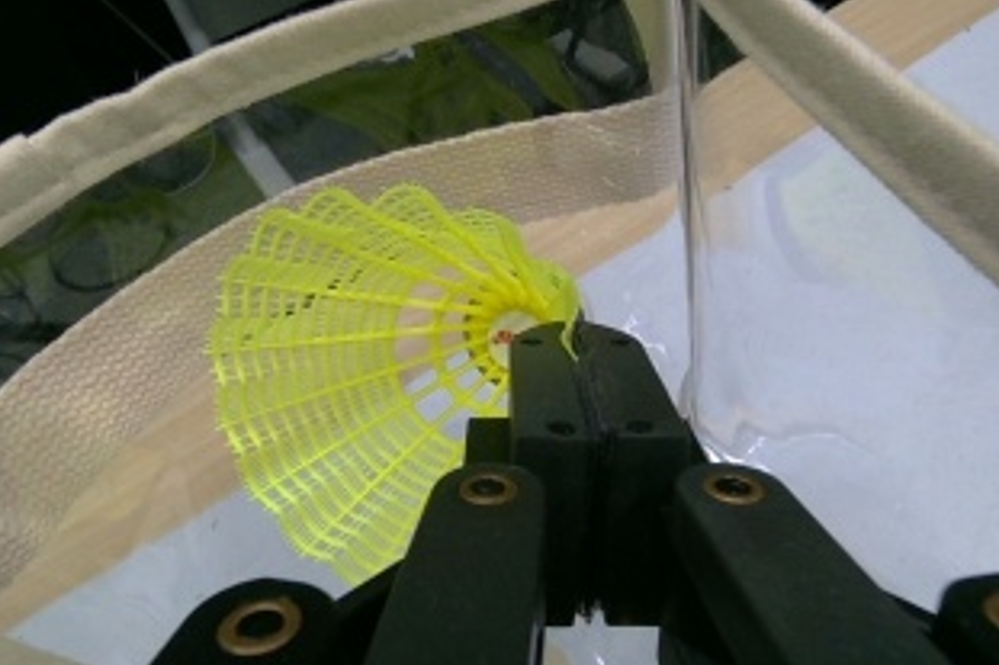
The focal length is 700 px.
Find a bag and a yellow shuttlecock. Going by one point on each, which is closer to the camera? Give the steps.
Bag: at (827, 332), depth ≈ 30.4 cm
Yellow shuttlecock: at (383, 293), depth ≈ 15.8 cm
Comparison: 15.8 < 30.4
Closer to the camera: yellow shuttlecock
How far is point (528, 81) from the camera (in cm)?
13.5
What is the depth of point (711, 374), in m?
0.299
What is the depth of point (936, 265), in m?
0.319
